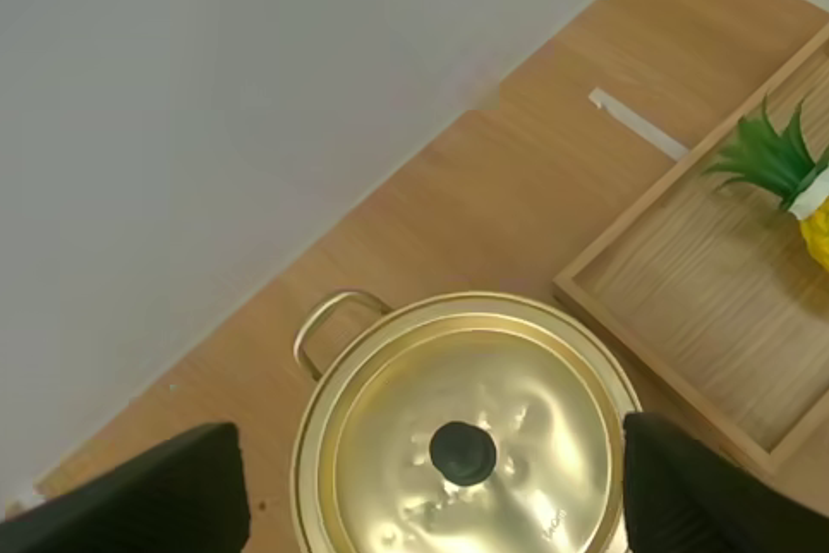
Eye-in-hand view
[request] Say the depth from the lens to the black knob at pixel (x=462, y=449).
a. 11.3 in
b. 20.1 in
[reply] a. 11.3 in
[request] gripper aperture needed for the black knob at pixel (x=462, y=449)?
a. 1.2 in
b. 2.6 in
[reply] a. 1.2 in
